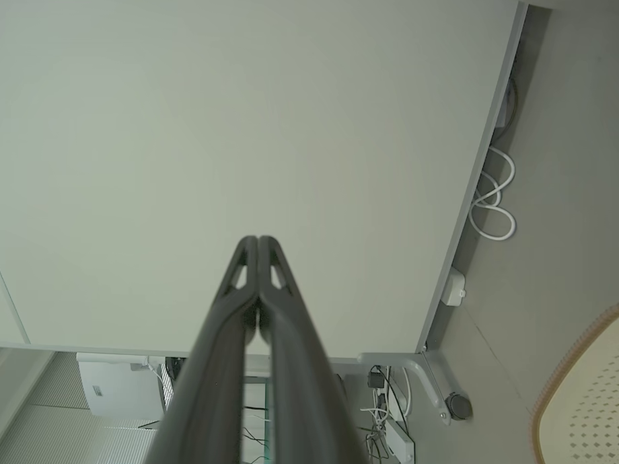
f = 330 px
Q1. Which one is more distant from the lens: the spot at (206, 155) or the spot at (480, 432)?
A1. The spot at (480, 432), by depth.

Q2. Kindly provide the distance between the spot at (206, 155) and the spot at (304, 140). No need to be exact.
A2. ~21 centimetres

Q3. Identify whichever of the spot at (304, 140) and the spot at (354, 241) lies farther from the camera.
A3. Probably the spot at (354, 241).

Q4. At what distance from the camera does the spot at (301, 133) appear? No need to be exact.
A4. 68 centimetres from the camera.

